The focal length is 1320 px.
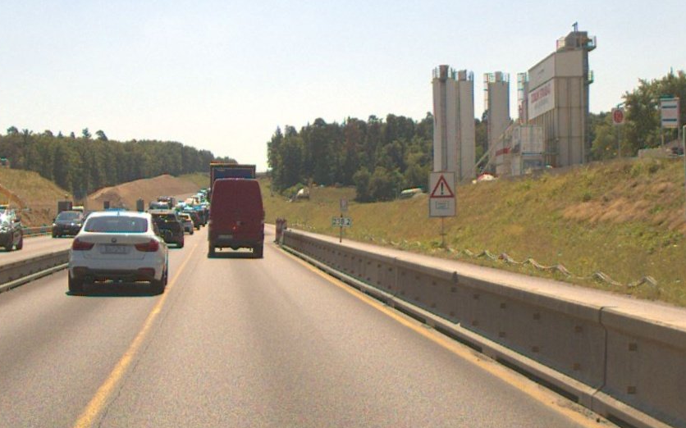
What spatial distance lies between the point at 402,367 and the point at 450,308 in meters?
4.57

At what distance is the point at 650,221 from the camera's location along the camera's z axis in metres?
44.7

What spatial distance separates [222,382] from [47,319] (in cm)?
757

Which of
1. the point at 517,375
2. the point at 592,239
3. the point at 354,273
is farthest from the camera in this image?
the point at 592,239

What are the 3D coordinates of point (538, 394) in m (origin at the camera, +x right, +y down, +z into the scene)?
(1.69, 1.49, 11.54)

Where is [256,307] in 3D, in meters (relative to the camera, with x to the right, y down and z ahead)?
(-1.45, 1.48, 22.00)

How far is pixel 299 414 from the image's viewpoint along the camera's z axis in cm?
1006

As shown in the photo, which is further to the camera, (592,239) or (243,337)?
(592,239)

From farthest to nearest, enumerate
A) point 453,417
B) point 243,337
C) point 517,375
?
point 243,337
point 517,375
point 453,417

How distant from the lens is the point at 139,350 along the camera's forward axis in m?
14.6

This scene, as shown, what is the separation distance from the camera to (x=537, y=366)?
12.7 metres

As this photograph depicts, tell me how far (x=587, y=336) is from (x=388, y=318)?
8.62 m

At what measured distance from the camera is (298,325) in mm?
18609

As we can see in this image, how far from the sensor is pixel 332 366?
1357cm

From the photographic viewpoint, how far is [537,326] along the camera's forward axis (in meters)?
13.0

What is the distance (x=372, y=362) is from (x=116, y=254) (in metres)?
10.9

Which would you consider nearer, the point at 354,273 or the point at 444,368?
the point at 444,368

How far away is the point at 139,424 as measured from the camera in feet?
31.2

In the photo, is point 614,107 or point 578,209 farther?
point 614,107

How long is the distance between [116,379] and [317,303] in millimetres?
11095

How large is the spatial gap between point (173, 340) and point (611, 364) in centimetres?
664

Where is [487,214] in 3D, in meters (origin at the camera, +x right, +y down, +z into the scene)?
(7.53, 0.01, 69.85)

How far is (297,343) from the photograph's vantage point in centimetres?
1590
